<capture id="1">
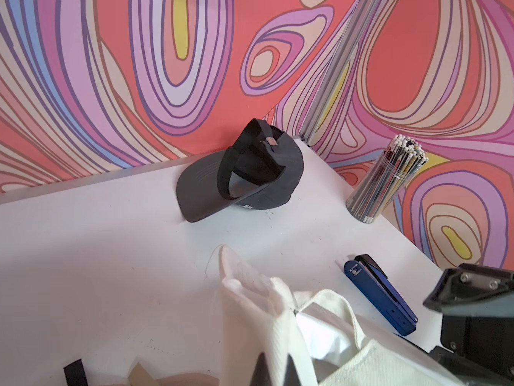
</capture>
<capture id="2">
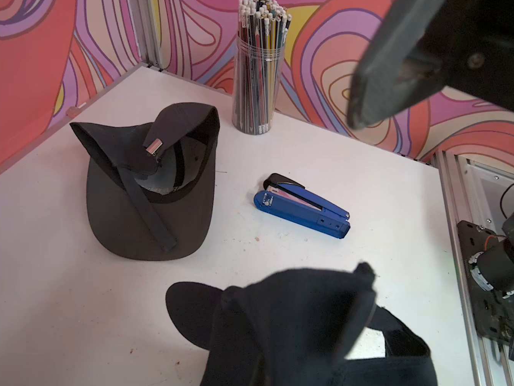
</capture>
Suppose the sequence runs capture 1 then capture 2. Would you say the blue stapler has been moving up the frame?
yes

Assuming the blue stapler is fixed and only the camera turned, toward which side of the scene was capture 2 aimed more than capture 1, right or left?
right

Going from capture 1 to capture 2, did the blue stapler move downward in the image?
no

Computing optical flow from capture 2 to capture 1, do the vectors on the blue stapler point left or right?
right

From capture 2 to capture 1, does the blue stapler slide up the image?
no

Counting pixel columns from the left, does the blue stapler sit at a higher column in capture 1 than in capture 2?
yes

